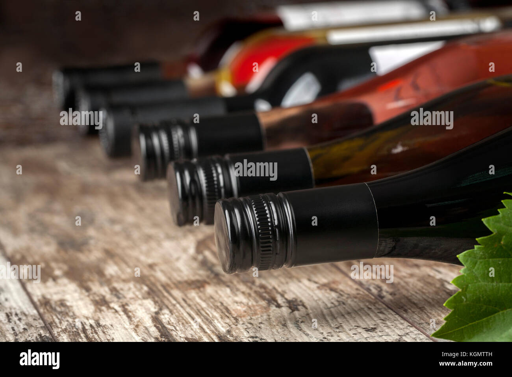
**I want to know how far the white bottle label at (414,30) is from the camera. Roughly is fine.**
63 cm, roughly.

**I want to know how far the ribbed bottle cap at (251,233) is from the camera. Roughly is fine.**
36 cm, roughly.

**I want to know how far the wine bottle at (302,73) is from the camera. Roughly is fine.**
55 cm, roughly.

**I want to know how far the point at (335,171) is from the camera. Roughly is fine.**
43 cm, roughly.

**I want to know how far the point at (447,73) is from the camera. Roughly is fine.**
50 cm, roughly.

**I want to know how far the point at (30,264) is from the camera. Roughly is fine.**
45 cm, roughly.

